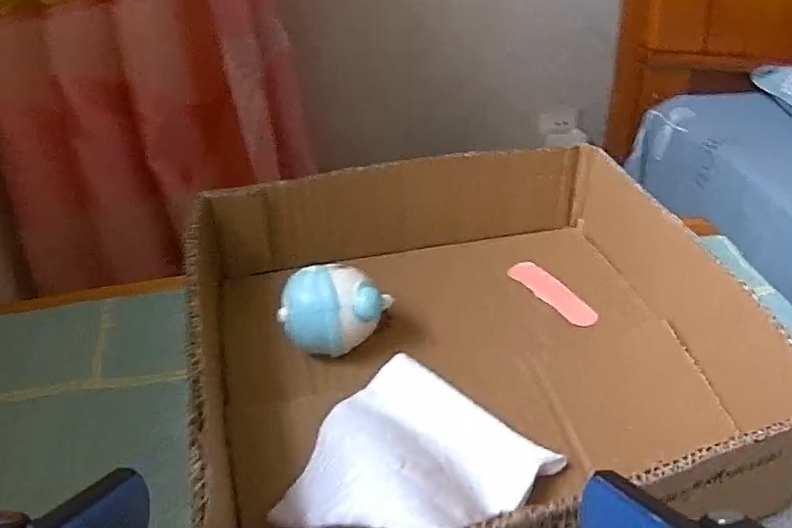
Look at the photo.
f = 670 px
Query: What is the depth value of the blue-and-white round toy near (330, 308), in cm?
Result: about 31.8 centimeters
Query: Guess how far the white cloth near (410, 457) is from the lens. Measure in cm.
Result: about 26.7 centimeters
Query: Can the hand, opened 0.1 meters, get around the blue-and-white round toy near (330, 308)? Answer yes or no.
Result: yes
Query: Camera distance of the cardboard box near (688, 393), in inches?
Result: about 12.2 inches
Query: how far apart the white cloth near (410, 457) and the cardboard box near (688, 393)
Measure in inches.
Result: about 6.1 inches
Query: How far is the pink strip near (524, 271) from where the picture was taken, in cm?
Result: about 39.7 centimeters
